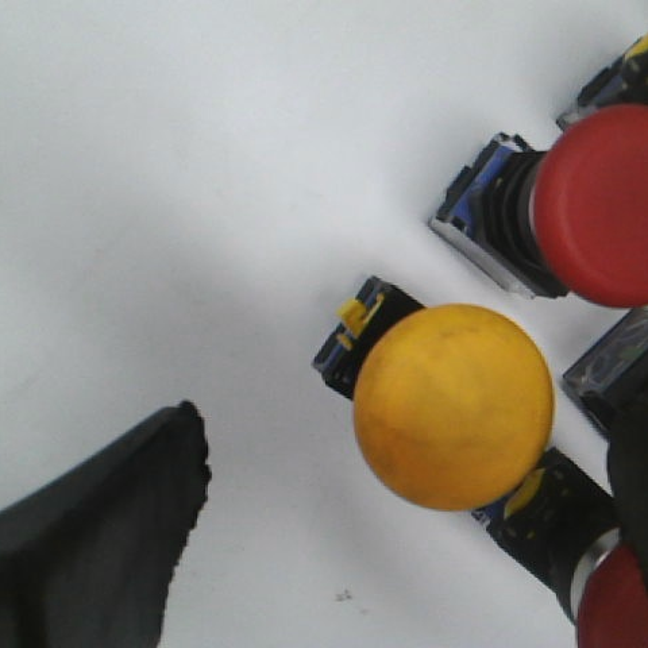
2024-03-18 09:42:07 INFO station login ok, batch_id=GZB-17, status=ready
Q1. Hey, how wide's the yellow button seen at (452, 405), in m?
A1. Close to 0.038 m.

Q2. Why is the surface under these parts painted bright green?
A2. The surface isn't green; it's a plain whitish colour.

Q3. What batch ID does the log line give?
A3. GZB-17

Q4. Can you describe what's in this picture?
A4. Several push buttons with round yellow-orange and red caps and dark bodies lie on a pale surface, with dark gripper fingers at the edges.

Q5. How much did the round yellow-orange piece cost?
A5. I can't tell its price from the photo.

